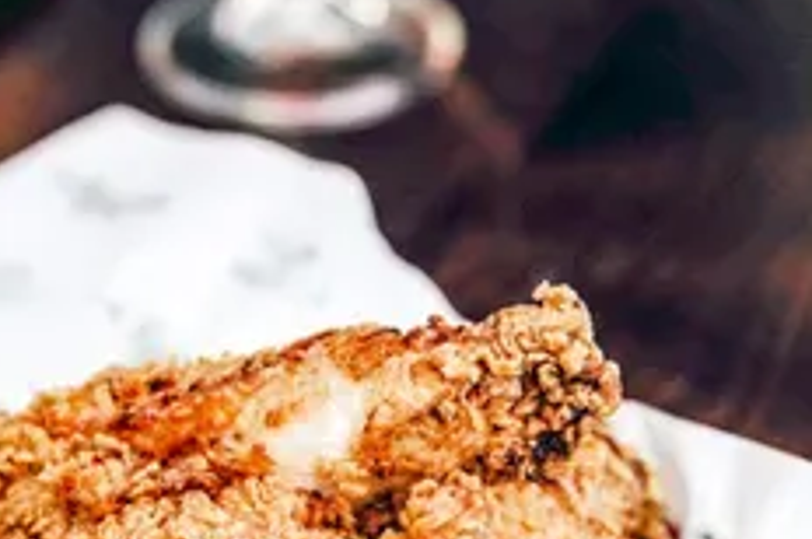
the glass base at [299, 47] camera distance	922 mm
